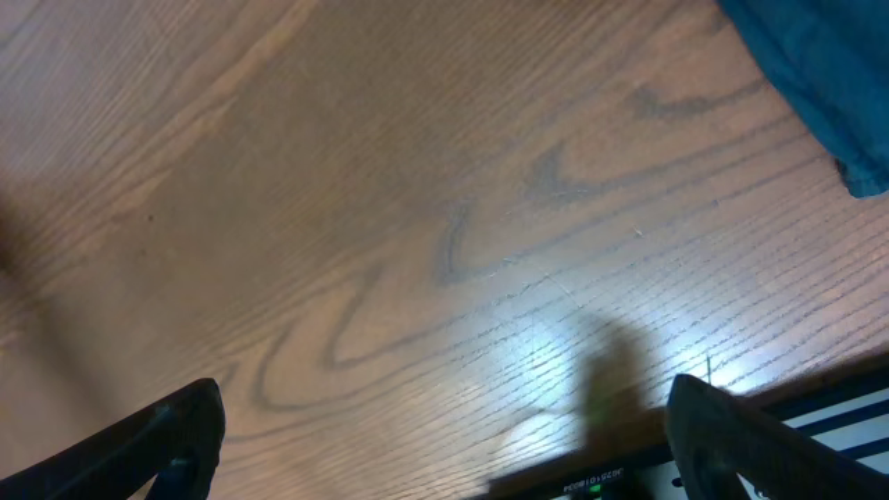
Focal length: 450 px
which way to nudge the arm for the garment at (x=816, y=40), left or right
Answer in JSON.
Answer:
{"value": "right"}
